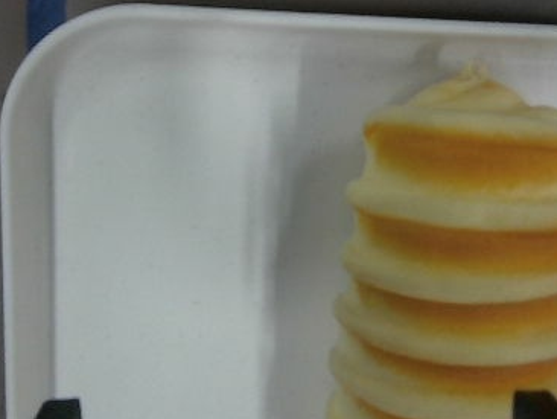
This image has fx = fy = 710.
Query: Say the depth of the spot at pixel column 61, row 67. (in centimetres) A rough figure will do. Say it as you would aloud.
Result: Eighteen centimetres
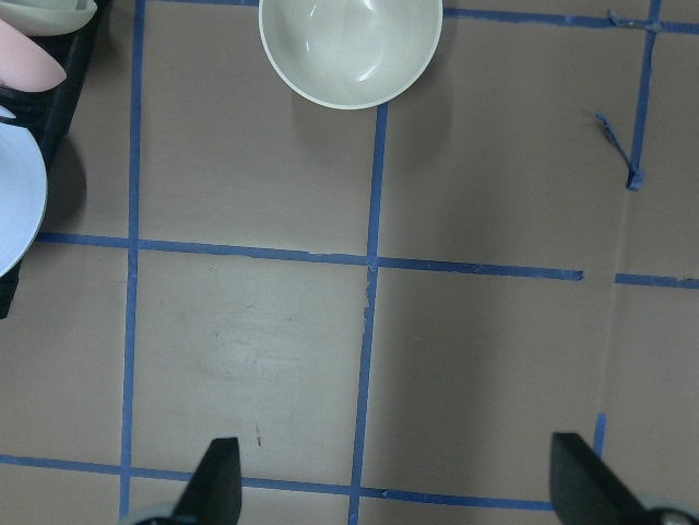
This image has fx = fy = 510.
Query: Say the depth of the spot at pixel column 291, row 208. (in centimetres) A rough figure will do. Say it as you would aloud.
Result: Fifty centimetres
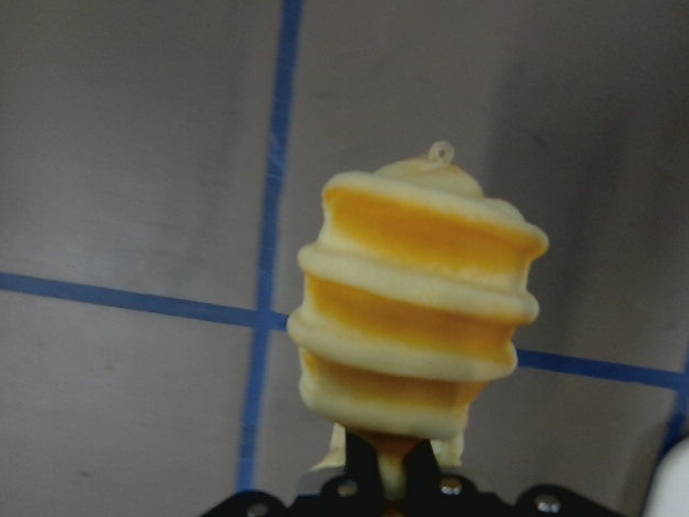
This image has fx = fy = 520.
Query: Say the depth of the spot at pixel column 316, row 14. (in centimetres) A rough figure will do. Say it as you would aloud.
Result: Twenty-five centimetres
